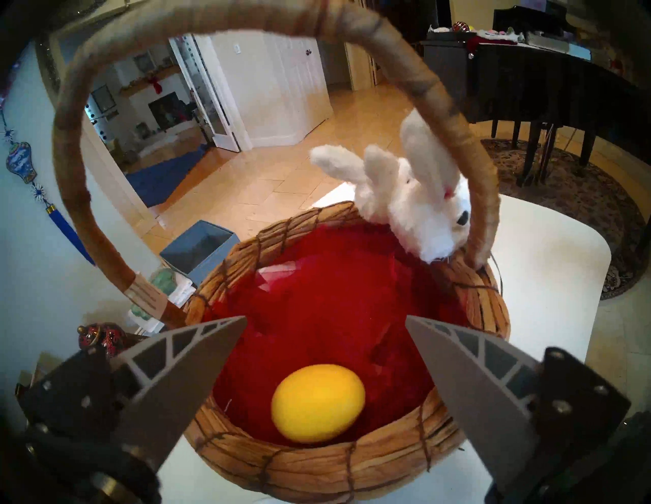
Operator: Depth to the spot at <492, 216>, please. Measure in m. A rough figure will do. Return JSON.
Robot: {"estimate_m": 0.12}
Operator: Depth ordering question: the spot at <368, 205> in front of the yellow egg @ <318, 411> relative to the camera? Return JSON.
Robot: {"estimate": false}
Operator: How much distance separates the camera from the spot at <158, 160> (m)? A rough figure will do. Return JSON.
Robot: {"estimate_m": 4.11}
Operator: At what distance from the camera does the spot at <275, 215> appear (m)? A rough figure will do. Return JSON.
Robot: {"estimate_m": 1.97}
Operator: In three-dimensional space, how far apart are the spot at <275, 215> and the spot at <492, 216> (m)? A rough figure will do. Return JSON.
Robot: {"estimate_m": 1.93}
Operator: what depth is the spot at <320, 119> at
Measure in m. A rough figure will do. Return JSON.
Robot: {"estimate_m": 3.37}
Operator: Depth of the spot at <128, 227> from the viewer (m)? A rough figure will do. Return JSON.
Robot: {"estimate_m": 1.11}
